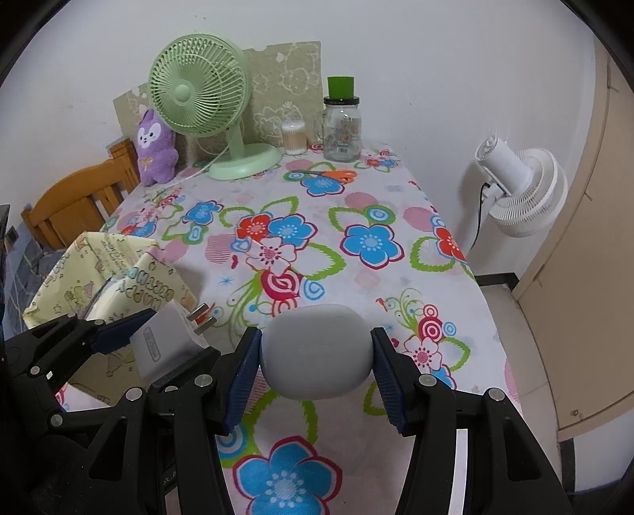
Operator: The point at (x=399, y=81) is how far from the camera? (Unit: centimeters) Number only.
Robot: 43.9
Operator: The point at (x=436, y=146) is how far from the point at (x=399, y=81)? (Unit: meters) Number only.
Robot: 0.219
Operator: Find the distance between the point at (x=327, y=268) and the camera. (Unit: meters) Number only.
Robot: 0.280
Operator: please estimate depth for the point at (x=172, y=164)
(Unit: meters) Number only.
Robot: 0.494
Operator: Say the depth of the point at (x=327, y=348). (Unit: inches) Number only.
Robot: 4.0
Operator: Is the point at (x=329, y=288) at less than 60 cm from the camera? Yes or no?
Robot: Yes
